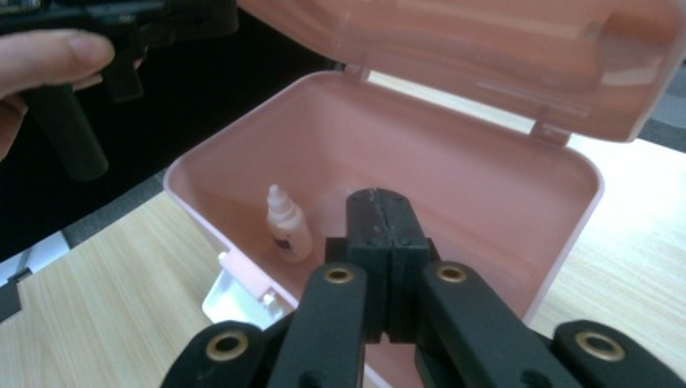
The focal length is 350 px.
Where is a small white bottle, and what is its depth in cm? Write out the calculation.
Pixel: (287, 223)
Edge pixels: (269, 229), (303, 217)
Size in pixels = sqrt((303 - 269)^2 + (229 - 217)^2) = 36 px
Real size ≈ 2.8 cm
Depth = focal length * real size / size in pixels = 350 * 2.8 / 36 = 27.2 cm
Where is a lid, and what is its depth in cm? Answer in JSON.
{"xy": [570, 60], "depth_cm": 17.4}
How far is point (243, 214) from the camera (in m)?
0.292
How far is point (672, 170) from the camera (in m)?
0.321
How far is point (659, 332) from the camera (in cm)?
23.5
